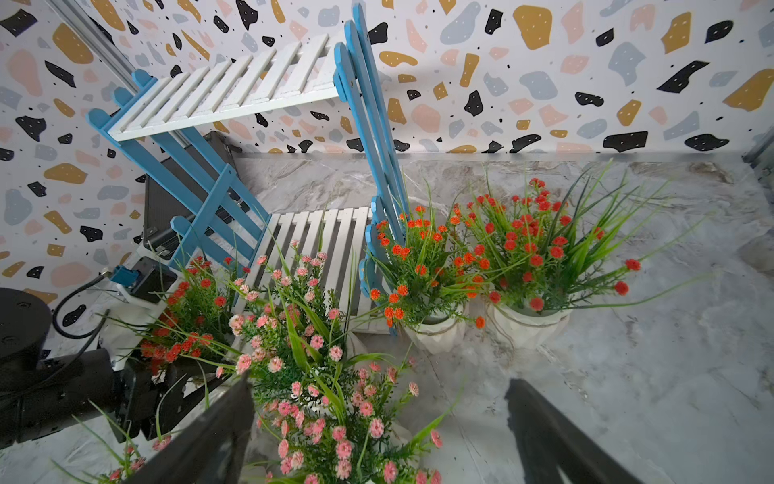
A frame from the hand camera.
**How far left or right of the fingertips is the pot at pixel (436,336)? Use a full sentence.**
To line the gripper up with the pot at pixel (436,336), it needs to move 2.4 in to the right.

